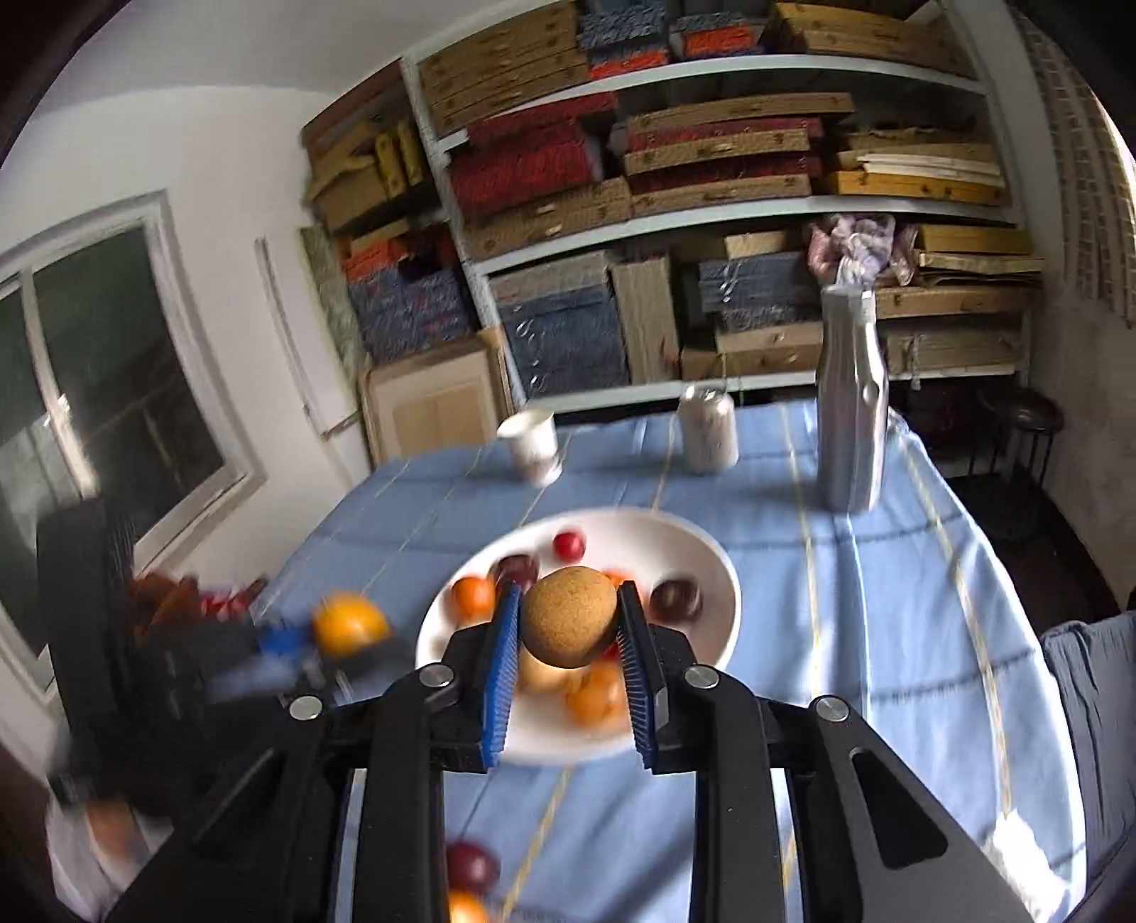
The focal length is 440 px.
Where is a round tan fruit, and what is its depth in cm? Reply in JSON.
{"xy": [569, 616], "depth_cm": 10.2}
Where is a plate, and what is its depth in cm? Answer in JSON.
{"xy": [717, 568], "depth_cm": 32.2}
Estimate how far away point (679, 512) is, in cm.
44.8
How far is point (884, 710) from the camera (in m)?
0.201
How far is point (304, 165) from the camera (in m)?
1.223
